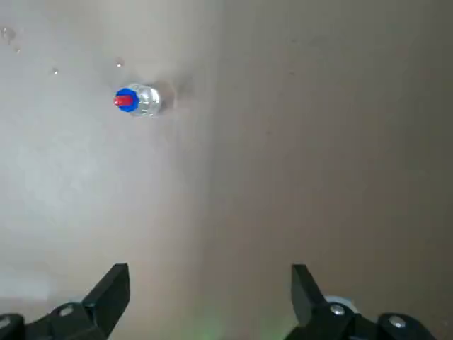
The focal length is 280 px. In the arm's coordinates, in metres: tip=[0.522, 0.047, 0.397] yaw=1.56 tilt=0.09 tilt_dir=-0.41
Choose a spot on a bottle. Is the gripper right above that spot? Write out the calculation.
Bottle: at (139, 99)
Where the gripper would land: (230, 159)
Gap right in the picture: about -0.139 m
Gap up in the picture: about 0.112 m
Picture right, in the arm's axes = (cos(yaw), sin(yaw)) = (cos(1.56), sin(1.56)) = (0.011, 1.000)
Picture up, in the arm's axes = (-sin(yaw), cos(yaw)) = (-1.000, 0.011)
Move = gap right * picture right + gap up * picture up = -0.139 * (0.011, 1.000) + 0.112 * (-1.000, 0.011) = (-0.114, -0.138) m
New position = tip + move = (0.522, 0.047) + (-0.114, -0.138) = (0.408, -0.091) m
Length of the move = sqrt((-0.114)^2 + (-0.138)^2) = 0.179 m
Lined up (within 0.02 m)? 0.179 >= 0.02, so no
